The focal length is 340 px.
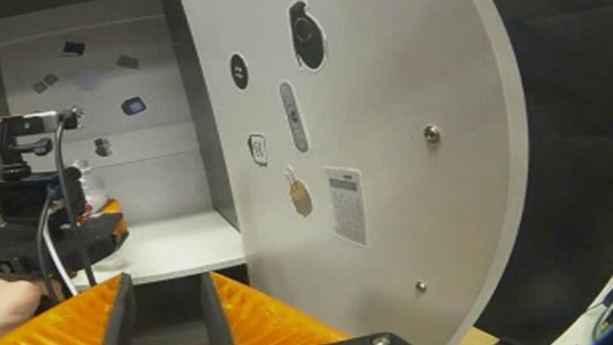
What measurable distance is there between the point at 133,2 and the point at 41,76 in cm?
29.0

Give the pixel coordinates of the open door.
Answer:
(362, 98)

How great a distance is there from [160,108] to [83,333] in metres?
0.718

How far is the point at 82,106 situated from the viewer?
1.991 feet

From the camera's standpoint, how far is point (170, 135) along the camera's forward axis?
2.406 ft

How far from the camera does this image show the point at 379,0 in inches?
6.03

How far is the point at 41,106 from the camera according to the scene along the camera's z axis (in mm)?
549

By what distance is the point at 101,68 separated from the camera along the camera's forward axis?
0.613 m

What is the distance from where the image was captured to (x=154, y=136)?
714 mm

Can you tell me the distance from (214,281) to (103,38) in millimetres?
716

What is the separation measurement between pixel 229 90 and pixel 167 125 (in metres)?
0.425

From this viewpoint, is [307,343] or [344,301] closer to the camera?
[307,343]

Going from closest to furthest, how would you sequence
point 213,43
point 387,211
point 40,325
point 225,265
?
point 40,325 < point 387,211 < point 213,43 < point 225,265

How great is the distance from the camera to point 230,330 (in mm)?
100

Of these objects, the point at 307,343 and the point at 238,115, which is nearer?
the point at 307,343

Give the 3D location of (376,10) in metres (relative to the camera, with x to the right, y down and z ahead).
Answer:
(0.048, -0.092, 0.159)

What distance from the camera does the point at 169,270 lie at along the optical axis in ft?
1.633

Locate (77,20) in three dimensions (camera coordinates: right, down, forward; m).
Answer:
(-0.463, -0.388, 0.548)
